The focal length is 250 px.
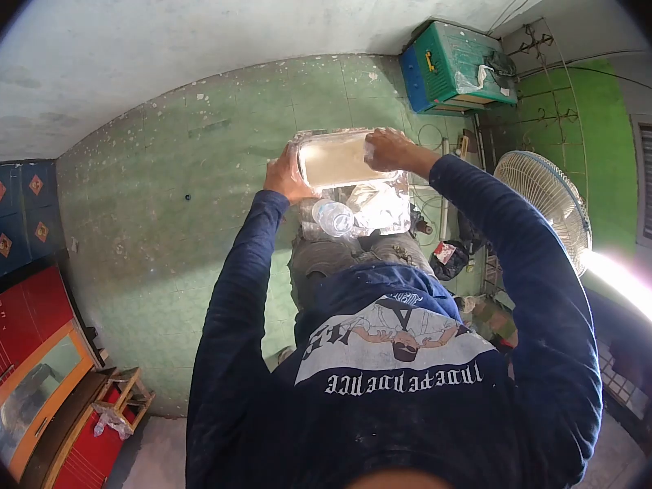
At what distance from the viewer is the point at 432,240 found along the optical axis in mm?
1431

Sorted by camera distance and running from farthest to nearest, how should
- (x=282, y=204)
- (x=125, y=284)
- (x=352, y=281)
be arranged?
(x=125, y=284)
(x=282, y=204)
(x=352, y=281)

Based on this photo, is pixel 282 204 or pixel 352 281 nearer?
pixel 352 281

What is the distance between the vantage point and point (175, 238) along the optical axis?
125.7 centimetres

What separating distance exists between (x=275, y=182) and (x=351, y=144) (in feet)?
0.800

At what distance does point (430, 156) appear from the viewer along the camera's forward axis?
0.370m

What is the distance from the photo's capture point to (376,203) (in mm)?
600

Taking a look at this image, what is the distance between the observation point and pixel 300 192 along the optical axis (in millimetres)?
465

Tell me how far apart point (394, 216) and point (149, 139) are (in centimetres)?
144.0

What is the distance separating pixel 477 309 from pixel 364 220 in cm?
147.6

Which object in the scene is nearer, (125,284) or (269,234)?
(269,234)

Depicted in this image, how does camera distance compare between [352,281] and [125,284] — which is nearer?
[352,281]

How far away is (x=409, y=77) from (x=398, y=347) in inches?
54.92

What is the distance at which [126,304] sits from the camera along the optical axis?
124.7 centimetres

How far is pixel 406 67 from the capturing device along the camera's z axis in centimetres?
109.2

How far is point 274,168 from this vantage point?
0.467 m

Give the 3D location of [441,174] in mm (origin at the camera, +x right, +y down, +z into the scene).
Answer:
(172, -106, 336)

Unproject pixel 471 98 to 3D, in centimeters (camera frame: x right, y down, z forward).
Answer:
(72.7, -73.7, 94.0)

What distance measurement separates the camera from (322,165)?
62.5 centimetres

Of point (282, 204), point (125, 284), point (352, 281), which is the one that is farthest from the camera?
point (125, 284)

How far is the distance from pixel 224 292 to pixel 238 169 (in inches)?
40.94

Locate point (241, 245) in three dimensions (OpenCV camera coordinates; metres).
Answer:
(-0.142, 0.002, 0.403)

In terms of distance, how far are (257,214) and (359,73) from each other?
120.5cm
